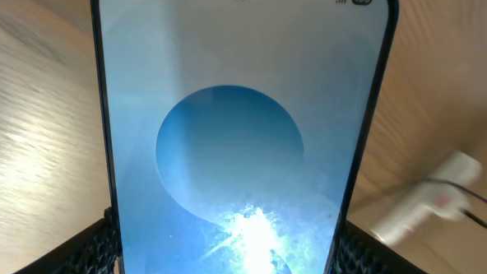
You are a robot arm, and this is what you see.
Relative move from jaws to the phone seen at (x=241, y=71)?
Answer:
right: 0.5 centimetres; up: 5.8 centimetres; back: 0.0 centimetres
